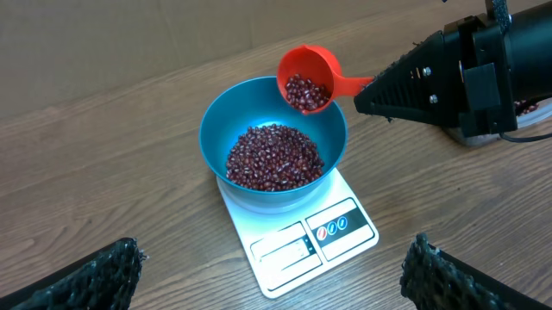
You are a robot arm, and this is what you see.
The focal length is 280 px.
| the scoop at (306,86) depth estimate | 28.0cm. |
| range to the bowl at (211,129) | 33.7cm. |
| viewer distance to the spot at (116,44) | 46.1cm. |
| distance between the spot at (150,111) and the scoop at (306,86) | 31.7cm. |
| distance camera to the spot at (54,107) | 49.2cm. |
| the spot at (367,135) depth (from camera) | 43.7cm. |
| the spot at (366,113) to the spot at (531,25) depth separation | 8.0cm. |
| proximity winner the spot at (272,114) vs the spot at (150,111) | The spot at (272,114). |
